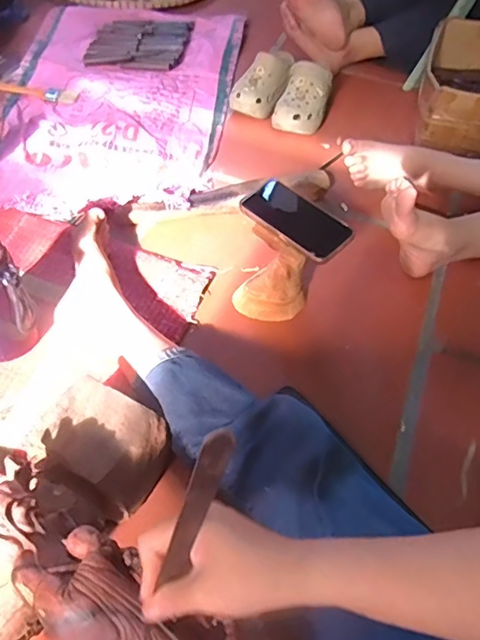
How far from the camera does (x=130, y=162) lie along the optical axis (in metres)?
1.001

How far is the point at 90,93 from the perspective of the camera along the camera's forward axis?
1.138 m

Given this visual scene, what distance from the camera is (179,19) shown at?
1.336m

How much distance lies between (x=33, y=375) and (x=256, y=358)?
322 mm

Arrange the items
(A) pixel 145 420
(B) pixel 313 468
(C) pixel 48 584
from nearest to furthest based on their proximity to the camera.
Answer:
(C) pixel 48 584
(B) pixel 313 468
(A) pixel 145 420

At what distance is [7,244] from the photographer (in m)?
0.881

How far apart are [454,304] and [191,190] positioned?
507mm

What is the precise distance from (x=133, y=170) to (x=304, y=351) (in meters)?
0.487

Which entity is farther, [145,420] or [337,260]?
[337,260]

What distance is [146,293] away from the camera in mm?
829

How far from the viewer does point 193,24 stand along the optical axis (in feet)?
4.364

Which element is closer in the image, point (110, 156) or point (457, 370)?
point (457, 370)

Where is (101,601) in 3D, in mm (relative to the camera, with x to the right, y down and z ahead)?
(-107, 217, 405)

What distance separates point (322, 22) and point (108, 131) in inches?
20.60

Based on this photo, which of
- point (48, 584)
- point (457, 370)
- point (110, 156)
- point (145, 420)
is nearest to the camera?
point (48, 584)

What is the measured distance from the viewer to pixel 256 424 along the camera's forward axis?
0.547 metres

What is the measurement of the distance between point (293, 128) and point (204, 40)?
0.416m

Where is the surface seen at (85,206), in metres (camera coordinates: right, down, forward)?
(-0.271, -0.200, 0.925)

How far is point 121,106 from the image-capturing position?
1108 millimetres

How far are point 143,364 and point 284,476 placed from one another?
255mm

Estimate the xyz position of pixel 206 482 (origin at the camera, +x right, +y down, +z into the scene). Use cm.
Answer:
(-2.1, 10.4, 33.5)

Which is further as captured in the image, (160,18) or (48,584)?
(160,18)

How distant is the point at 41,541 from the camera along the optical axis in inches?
17.56
